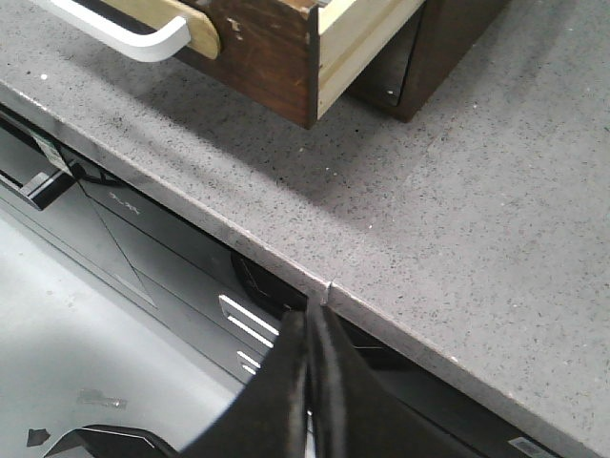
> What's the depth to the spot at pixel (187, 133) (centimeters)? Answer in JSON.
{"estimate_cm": 41.1}
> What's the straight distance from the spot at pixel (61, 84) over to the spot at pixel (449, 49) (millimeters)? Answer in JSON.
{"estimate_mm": 352}
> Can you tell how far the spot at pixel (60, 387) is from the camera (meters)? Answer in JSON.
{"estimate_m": 1.197}
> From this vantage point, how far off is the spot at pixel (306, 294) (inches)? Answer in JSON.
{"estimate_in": 14.4}
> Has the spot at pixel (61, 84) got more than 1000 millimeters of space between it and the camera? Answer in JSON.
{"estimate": false}
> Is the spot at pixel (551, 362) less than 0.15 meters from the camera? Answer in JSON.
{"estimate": false}
